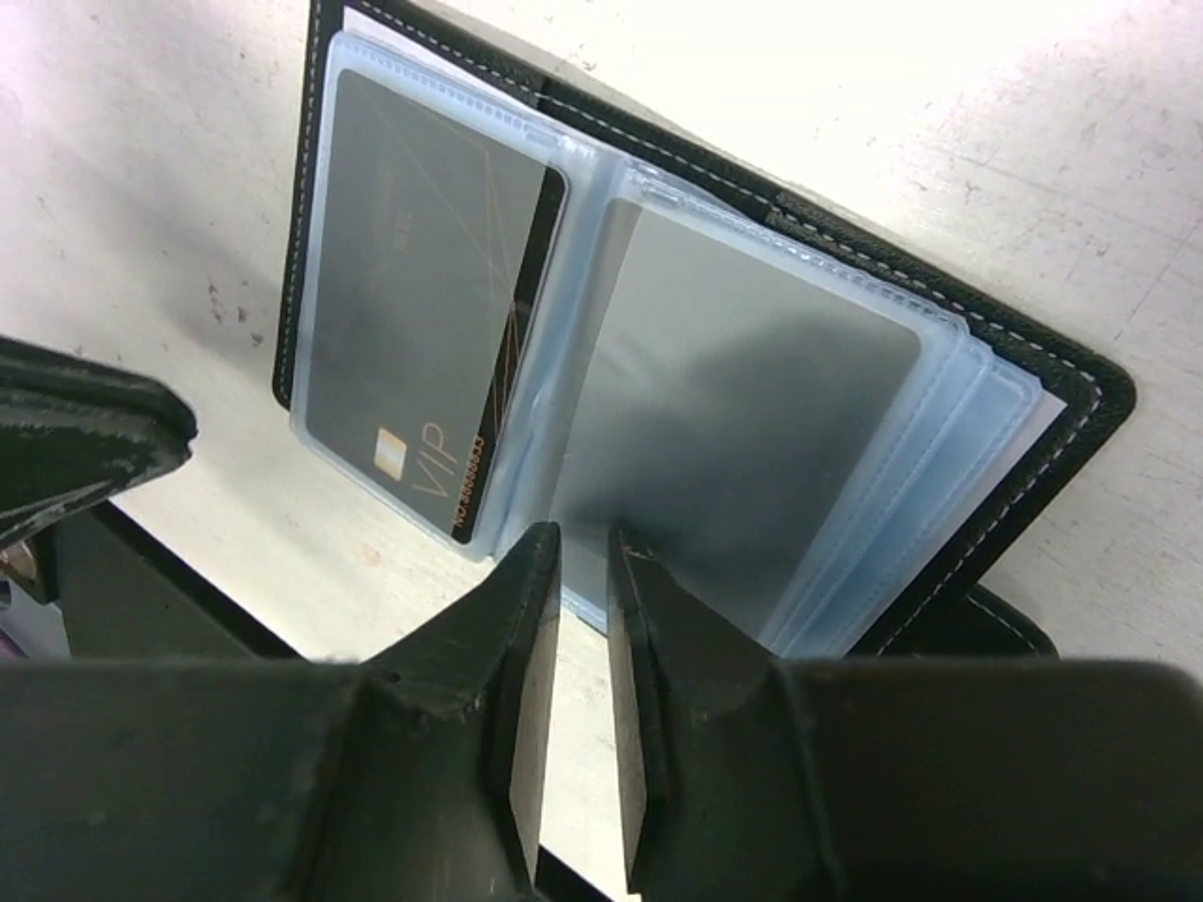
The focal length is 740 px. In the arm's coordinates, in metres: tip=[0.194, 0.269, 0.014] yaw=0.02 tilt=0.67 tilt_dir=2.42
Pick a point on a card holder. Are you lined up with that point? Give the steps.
Card holder: pixel (895, 549)
Spot straight below the gripper: (589, 536)
Gap right in the image ≈ 0.057 m
Gap up in the image ≈ 0.014 m
Image right, in the arm's axes = (cos(yaw), sin(yaw)) = (cos(0.02), sin(0.02)) = (1.000, 0.020)
Image up, in the arm's axes = (-sin(yaw), cos(yaw)) = (-0.020, 1.000)
Move = gap right × image right + gap up × image up = 0.057 × (1.000, 0.020) + 0.014 × (-0.020, 1.000) = (0.057, 0.015) m
Goal = tip + move = (0.194, 0.269) + (0.057, 0.015) = (0.251, 0.284) m
Length of the move = √(0.057² + 0.015²) = 0.059 m
Lined up (within 0.02 m)? 0.059 ≥ 0.02, so no
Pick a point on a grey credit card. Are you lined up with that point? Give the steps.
Grey credit card: pixel (440, 220)
Spot straight below the gripper: (589, 536)
Gap right in the image ≈ -0.031 m
Gap up in the image ≈ 0.061 m
Image right, in the arm's axes = (cos(yaw), sin(yaw)) = (cos(0.02), sin(0.02)) = (1.000, 0.020)
Image up, in the arm's axes = (-sin(yaw), cos(yaw)) = (-0.020, 1.000)
Move = gap right × image right + gap up × image up = -0.031 × (1.000, 0.020) + 0.061 × (-0.020, 1.000) = (-0.032, 0.060) m
Goal = tip + move = (0.194, 0.269) + (-0.032, 0.060) = (0.162, 0.329) m
Length of the move = √((-0.032)² + 0.060²) = 0.068 m
Lined up (within 0.02 m)? 0.068 ≥ 0.02, so no
